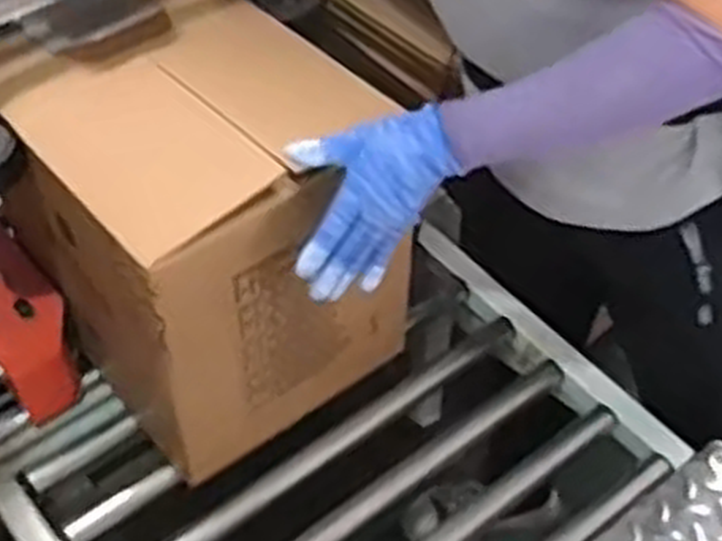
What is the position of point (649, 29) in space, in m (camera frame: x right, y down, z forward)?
(0.193, -0.162, 0.696)

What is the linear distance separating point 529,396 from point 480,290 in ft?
0.523

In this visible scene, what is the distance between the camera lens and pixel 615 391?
44.97 inches

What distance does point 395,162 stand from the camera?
2.621 feet

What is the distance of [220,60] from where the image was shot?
0.944m

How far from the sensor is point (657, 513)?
3.385 ft

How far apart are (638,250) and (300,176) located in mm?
498

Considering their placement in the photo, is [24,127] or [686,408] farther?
[686,408]

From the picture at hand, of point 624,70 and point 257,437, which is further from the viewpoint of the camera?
point 257,437

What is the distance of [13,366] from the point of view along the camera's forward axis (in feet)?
3.303

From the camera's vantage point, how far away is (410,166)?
80.2 centimetres

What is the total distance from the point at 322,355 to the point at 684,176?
0.374 meters

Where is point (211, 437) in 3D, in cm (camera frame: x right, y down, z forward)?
(-14.4, 16.0, 97.5)

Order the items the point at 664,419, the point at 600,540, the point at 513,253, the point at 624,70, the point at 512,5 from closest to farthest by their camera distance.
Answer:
the point at 624,70
the point at 512,5
the point at 600,540
the point at 664,419
the point at 513,253

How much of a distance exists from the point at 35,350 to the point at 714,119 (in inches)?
26.51

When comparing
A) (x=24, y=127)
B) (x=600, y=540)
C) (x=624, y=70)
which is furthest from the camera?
(x=600, y=540)

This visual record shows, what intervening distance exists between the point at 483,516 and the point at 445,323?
10.45 inches

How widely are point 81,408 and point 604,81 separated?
0.653 meters

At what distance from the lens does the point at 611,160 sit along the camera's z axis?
0.912 metres

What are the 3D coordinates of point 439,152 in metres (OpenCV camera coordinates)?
(0.061, -0.092, 0.804)

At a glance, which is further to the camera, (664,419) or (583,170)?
(664,419)

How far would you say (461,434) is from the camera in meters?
1.096

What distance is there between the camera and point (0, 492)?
1.016 metres
